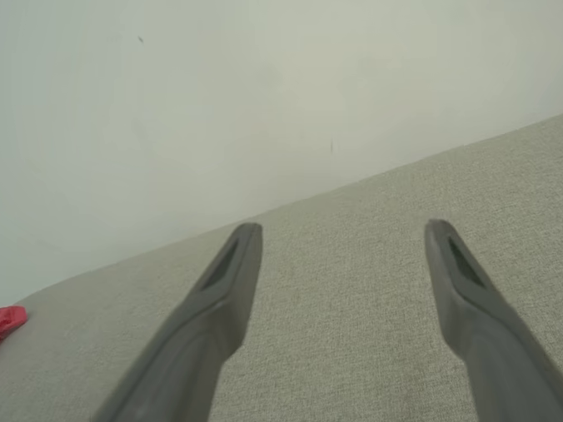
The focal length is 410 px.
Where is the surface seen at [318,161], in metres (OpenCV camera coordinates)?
(0.059, -0.079, 0.633)

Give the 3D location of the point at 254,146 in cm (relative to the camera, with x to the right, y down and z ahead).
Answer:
(-3.8, -10.0, 64.8)

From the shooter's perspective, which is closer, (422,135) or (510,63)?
(510,63)

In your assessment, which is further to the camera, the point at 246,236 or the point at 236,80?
the point at 236,80

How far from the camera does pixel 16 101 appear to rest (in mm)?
712

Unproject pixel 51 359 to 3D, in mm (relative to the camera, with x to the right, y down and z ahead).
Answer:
(-217, 143, 425)

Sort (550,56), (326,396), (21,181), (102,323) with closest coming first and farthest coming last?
(326,396) → (102,323) → (550,56) → (21,181)

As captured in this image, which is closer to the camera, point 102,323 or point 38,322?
point 102,323

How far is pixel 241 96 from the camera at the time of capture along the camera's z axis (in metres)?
0.615

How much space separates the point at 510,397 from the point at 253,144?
0.607 metres

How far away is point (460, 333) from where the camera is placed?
0.078 metres

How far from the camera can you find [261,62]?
586mm

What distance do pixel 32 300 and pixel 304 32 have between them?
1.743ft

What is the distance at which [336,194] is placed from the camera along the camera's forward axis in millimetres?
462

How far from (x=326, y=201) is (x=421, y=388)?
27.3 cm

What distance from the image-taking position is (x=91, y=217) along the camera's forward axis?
790 millimetres

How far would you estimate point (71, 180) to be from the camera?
0.760 m

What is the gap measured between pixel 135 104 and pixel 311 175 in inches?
11.14

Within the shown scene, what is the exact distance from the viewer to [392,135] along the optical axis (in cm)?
58.5

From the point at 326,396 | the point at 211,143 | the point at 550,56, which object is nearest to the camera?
the point at 326,396

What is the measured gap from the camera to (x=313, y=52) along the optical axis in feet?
1.841

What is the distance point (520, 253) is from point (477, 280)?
0.192 metres

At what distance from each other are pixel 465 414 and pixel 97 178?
703mm
